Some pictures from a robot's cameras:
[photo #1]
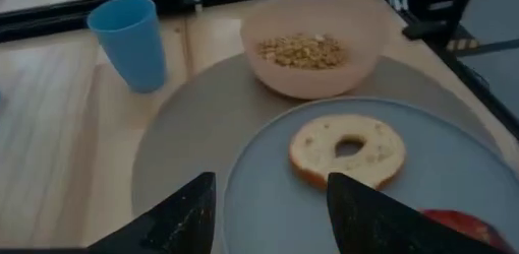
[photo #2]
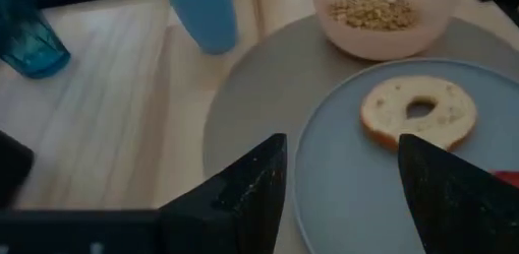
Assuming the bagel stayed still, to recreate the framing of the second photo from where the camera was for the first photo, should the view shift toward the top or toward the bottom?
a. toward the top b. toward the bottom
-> b. toward the bottom
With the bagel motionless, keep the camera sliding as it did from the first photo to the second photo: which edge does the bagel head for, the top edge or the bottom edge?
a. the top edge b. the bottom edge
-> a. the top edge
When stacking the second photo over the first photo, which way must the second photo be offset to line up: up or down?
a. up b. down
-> b. down
